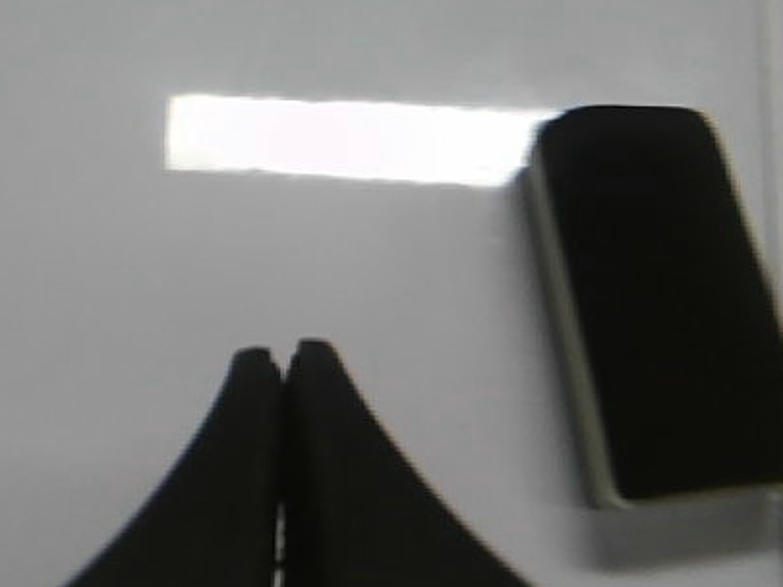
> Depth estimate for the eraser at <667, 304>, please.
about 26.1 centimeters
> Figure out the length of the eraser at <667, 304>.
about 11.0 centimeters
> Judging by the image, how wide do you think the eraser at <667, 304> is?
about 6.0 centimeters
